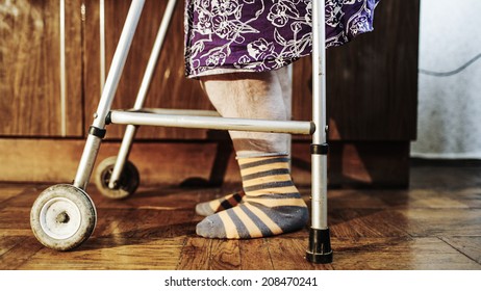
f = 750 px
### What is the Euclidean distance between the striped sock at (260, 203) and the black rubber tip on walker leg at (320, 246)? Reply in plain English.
The distance from the striped sock at (260, 203) to the black rubber tip on walker leg at (320, 246) is 0.24 metres.

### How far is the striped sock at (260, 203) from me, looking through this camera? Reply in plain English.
From the lens, the striped sock at (260, 203) is about 1.58 metres away.

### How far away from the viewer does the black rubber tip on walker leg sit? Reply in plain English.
Along the camera's viewing axis, the black rubber tip on walker leg is 1.37 metres out.

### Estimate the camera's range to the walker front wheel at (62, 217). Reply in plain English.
From the look of it, the walker front wheel at (62, 217) is 1.42 metres from the camera.

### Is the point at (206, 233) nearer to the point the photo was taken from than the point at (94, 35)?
Yes.

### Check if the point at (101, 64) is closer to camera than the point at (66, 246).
No.

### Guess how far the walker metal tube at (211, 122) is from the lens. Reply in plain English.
The distance between the lens and the walker metal tube at (211, 122) is 1.40 metres.

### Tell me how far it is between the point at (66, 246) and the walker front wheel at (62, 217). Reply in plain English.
In the real scene, the point at (66, 246) and the walker front wheel at (62, 217) are separated by 0.06 metres, point to point.

